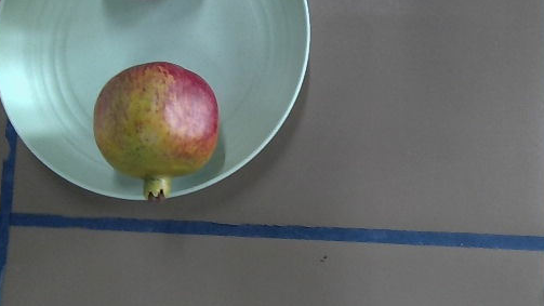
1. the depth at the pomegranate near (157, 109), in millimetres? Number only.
292
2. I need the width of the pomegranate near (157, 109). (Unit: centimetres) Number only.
7.8
